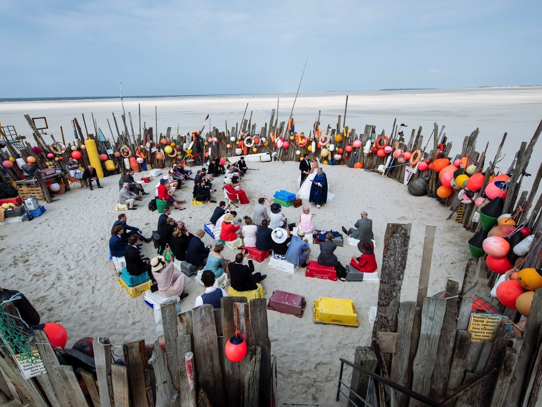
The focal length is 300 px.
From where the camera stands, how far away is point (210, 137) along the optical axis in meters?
14.4

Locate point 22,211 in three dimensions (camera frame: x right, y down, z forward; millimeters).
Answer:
(-7638, 247, 8885)

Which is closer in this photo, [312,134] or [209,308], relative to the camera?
[209,308]

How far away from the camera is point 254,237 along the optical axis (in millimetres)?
7077

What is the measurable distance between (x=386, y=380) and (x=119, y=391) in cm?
225

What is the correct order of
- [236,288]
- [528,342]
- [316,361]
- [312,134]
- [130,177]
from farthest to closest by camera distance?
[312,134], [130,177], [236,288], [316,361], [528,342]

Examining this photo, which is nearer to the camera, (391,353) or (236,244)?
(391,353)

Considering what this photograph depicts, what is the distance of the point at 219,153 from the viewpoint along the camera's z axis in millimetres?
14887

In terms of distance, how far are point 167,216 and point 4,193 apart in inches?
255

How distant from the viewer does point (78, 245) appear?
7582 millimetres

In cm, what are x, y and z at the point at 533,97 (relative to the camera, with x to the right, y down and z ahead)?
(4446, -1808, 5163)

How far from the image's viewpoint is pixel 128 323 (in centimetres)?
510

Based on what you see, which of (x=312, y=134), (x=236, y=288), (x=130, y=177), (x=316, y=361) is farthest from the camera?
(x=312, y=134)

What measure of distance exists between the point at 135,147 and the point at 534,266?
14.0 meters

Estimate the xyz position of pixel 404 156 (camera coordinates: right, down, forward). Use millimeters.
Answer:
(5062, -1800, 11477)

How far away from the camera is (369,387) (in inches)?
114

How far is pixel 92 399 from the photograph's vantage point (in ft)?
8.80

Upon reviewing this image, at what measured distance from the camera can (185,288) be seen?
6049mm

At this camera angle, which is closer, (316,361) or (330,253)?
(316,361)

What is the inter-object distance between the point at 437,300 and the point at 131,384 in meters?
2.84

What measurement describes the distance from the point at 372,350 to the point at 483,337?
3.44ft

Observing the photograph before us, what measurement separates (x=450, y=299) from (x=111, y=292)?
229 inches

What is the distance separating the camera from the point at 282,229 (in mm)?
6571
